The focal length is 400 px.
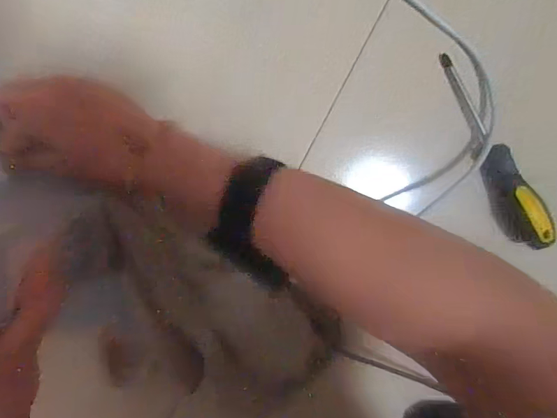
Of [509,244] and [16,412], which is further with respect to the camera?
[509,244]

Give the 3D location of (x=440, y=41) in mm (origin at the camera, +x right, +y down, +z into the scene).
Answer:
(145, -151, 375)

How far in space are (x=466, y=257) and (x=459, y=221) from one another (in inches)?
7.70

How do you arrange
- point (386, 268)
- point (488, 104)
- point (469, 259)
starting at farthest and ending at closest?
point (488, 104), point (386, 268), point (469, 259)

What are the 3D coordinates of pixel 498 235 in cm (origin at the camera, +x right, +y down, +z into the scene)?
(20.8, 2.5, 40.1)

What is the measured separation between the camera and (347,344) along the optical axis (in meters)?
0.281

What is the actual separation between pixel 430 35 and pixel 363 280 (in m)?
0.242

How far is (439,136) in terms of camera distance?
402 mm

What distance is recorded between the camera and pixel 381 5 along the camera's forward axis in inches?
14.92

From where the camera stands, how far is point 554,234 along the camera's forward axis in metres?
0.372

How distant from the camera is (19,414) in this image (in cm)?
26.0

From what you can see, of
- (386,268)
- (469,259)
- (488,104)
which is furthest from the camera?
(488,104)

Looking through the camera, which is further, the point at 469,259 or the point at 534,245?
the point at 534,245

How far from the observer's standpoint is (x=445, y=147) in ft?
1.321

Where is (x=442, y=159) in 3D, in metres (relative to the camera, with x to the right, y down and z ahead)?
(0.159, -0.049, 0.408)

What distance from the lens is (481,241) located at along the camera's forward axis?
413 mm

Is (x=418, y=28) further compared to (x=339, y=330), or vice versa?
(x=418, y=28)

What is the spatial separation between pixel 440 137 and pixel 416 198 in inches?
2.66

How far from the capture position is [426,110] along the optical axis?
1.316ft

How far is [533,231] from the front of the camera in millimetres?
381

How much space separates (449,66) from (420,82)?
0.090ft
